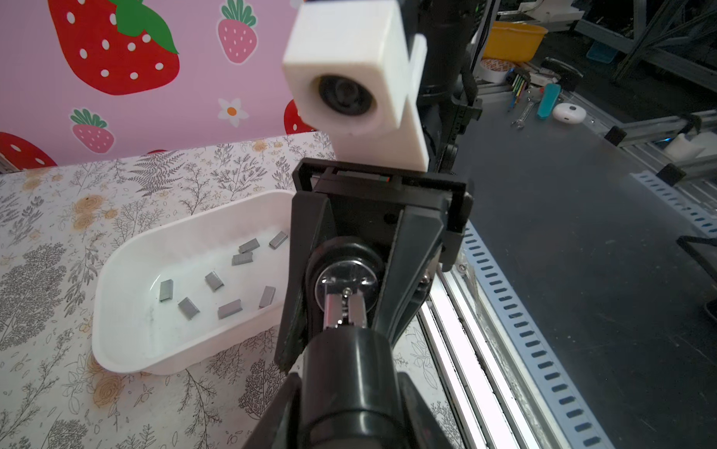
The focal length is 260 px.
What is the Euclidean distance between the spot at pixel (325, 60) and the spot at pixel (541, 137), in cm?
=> Straight line: 64.8 cm.
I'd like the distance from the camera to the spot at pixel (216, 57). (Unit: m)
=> The spot at pixel (216, 57) sits about 0.492 m away.
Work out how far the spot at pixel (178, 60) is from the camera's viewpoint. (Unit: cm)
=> It's 47.9 cm away.
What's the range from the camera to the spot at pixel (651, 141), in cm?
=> It's roughly 57.1 cm from the lens.
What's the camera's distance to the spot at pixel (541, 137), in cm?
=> Approximately 56.8 cm.
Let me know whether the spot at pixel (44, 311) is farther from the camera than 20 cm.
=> yes
